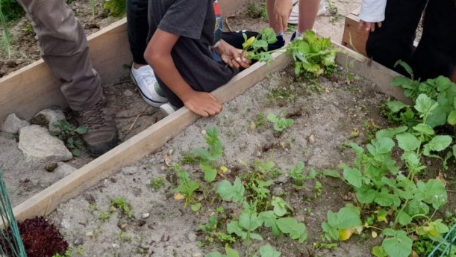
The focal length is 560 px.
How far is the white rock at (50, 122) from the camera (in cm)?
283.6
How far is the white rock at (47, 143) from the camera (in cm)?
265.2
